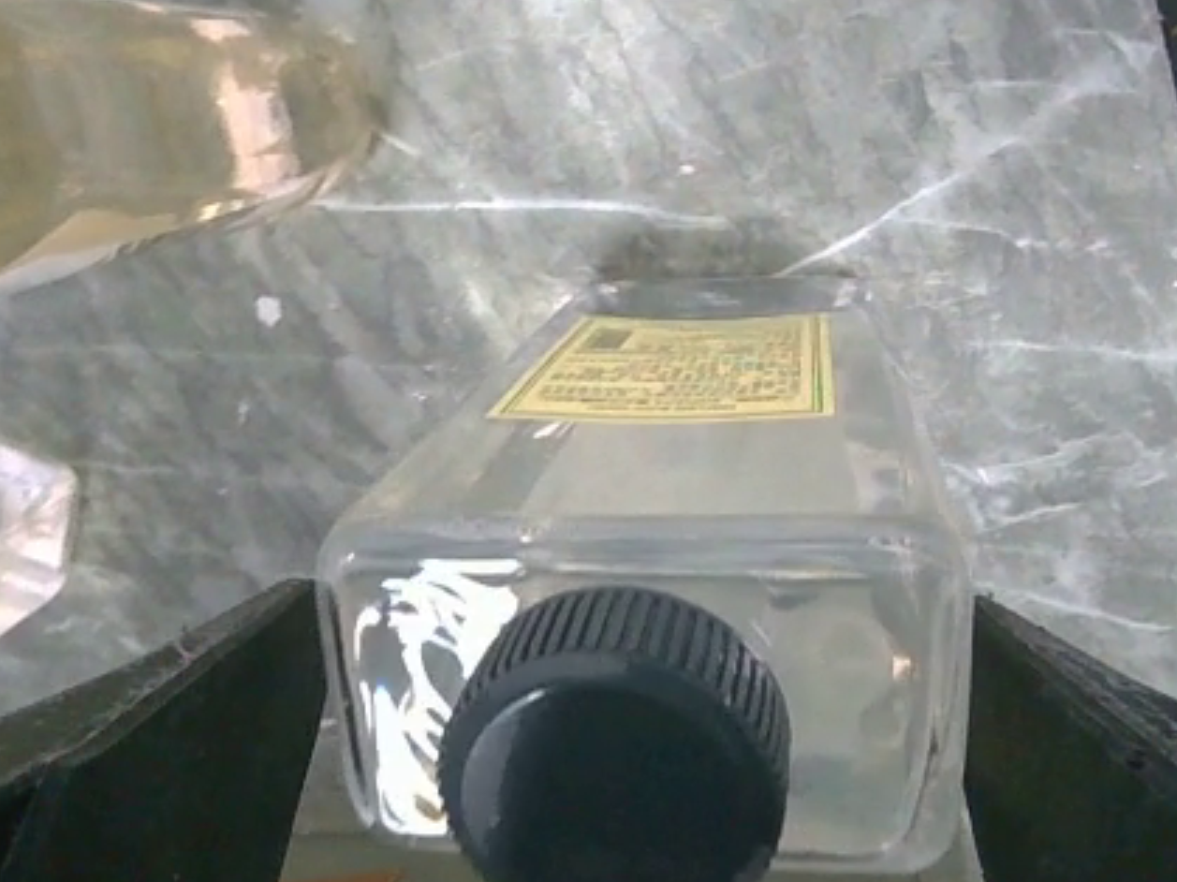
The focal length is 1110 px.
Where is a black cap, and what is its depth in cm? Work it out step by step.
Pixel: (647, 639)
Opposite edges: (439, 762), (787, 762)
Size in pixels = 787 - 439 = 348 px
True size: about 3.5 cm
Distance from the camera = focal length * true size / size in pixels = 1110 * 3.5 / 348 = 11.2 cm
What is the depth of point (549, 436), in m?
0.154
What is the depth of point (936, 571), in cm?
11.9
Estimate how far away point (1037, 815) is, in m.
0.116
